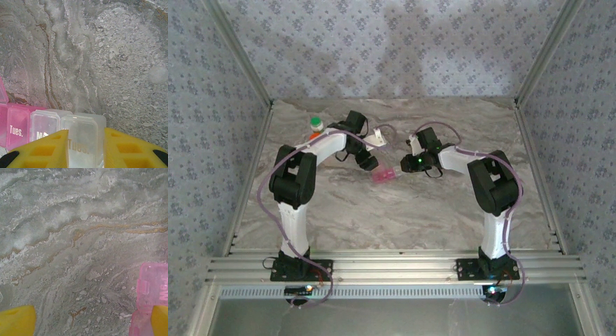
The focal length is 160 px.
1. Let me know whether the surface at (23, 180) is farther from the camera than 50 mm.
Yes.
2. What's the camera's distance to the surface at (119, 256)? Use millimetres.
123 mm.
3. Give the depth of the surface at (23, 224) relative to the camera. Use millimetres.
129 mm.
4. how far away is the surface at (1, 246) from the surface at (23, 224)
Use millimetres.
25 mm.
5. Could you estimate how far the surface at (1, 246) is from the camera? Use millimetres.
130 mm.
